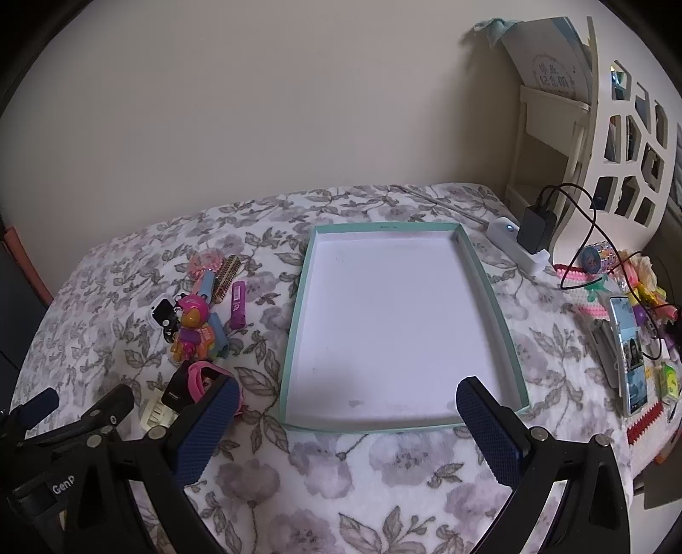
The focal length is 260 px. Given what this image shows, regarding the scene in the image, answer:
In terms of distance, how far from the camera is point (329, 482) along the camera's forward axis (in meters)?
0.19

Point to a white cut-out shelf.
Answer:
(631, 128)

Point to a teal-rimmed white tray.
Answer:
(490, 298)

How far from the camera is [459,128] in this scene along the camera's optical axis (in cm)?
46.0

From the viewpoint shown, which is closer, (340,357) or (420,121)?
(340,357)

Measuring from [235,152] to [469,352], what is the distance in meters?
0.60

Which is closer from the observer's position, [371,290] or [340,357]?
[340,357]

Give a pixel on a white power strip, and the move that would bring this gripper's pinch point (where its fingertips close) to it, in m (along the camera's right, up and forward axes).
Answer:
(514, 247), offset (0.264, 0.120, 0.216)

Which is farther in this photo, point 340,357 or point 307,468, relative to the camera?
point 340,357

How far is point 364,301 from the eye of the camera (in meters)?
0.32

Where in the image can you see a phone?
(629,354)

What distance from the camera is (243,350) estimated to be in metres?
0.29

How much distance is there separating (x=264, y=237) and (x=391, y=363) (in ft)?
1.03

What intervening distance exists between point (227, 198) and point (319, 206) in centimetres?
25.9

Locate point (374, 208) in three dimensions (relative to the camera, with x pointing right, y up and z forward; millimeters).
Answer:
(55, 173, 471)

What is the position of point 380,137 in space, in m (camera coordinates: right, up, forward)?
(0.074, 0.352, 0.487)

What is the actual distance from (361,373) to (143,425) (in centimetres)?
25.1

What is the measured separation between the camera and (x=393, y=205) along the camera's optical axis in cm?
47.9

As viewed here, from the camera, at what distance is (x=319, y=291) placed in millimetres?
340

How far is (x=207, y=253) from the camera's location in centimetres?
39.1

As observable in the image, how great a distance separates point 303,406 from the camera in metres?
0.24
